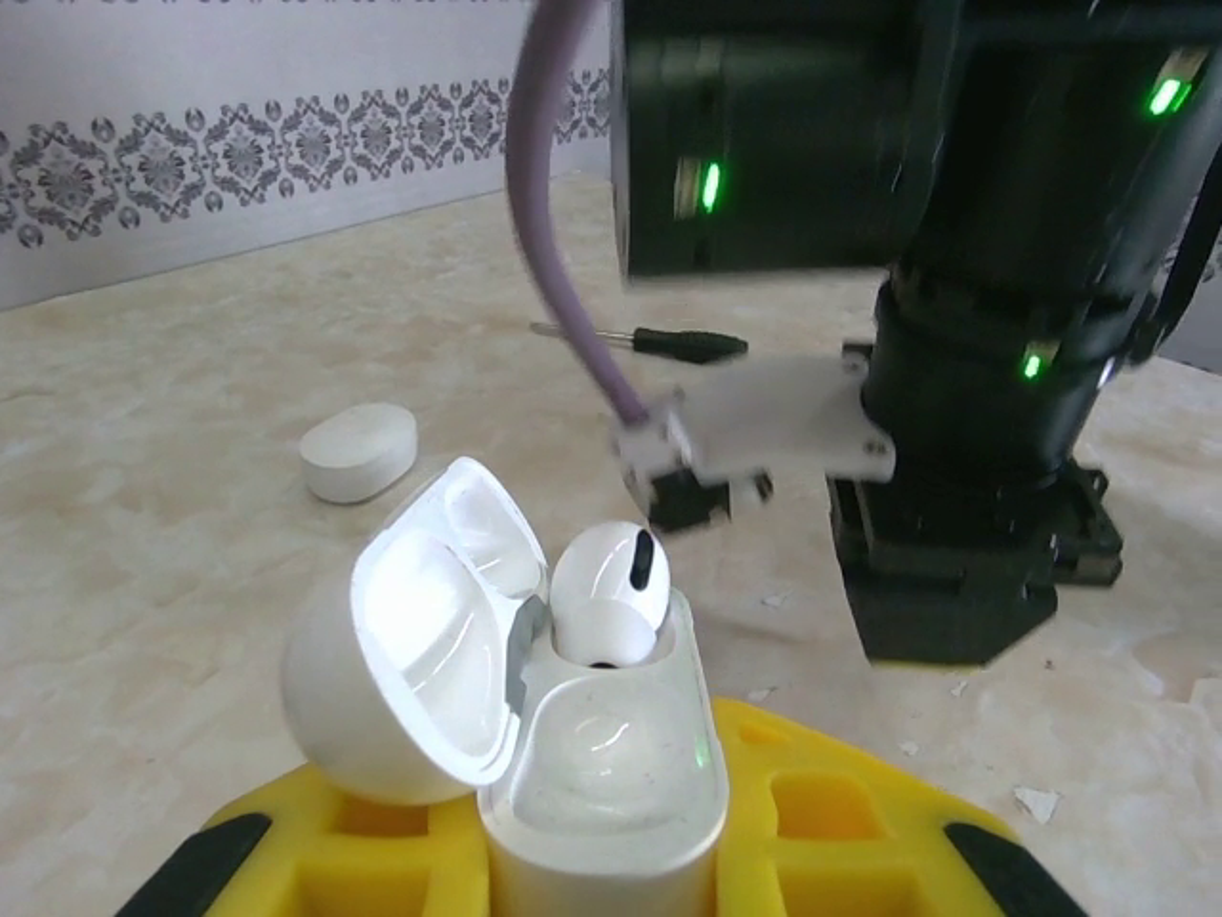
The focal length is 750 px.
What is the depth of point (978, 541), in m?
0.184
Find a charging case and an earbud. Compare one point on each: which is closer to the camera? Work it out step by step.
Charging case: pixel (499, 705), depth ≈ 6.9 cm
Earbud: pixel (613, 574), depth ≈ 9.1 cm
Comparison: 6.9 < 9.1
Closer to the camera: charging case
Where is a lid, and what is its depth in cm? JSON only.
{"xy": [401, 679], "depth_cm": 5.7}
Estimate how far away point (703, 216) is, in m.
0.146
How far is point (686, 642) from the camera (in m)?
0.088
